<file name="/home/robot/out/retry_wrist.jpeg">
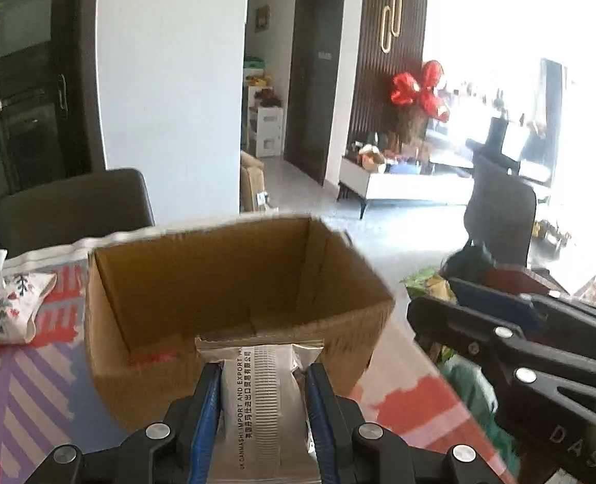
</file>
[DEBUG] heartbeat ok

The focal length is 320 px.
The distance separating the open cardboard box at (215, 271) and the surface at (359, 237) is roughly 194.2 cm.
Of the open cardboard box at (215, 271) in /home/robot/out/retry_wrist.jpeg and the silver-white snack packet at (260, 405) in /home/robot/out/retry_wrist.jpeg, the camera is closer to the silver-white snack packet.
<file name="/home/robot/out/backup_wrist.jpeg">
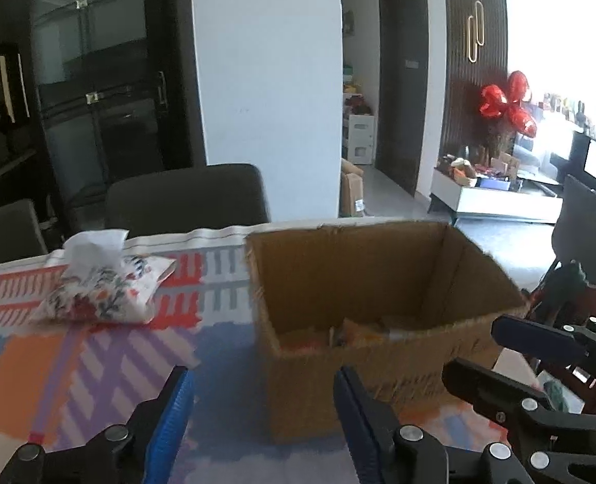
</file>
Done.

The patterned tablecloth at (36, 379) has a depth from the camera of 28.7 cm.
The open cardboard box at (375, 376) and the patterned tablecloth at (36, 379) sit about 42.4 cm from each other.
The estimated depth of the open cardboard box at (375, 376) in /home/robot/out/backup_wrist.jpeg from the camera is 21.1 cm.
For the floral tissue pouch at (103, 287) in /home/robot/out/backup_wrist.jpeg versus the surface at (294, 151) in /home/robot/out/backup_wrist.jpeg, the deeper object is the surface at (294, 151) in /home/robot/out/backup_wrist.jpeg.
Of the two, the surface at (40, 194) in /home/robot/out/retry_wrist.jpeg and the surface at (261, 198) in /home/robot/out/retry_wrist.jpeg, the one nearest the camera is the surface at (40, 194) in /home/robot/out/retry_wrist.jpeg.
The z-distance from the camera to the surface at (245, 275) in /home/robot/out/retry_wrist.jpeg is 34.5 cm.
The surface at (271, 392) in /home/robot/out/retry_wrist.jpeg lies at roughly 9.8 cm from the camera.
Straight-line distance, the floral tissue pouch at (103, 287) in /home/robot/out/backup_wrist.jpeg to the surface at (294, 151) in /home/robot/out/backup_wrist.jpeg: 113.1 cm.
